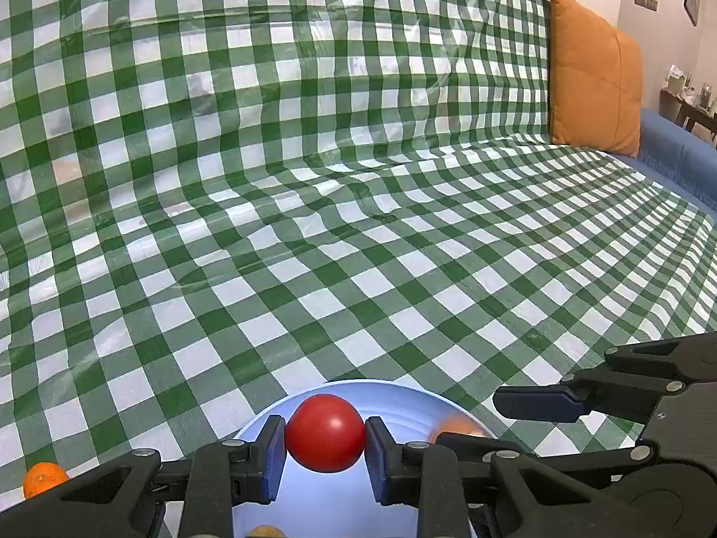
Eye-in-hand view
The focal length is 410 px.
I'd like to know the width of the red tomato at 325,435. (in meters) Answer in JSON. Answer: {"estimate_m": 0.028}
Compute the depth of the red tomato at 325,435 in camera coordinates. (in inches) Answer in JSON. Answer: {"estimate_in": 5.4}
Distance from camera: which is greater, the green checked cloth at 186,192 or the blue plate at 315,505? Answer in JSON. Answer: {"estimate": "green checked cloth"}
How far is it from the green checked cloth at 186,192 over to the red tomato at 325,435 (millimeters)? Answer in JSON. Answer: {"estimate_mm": 447}
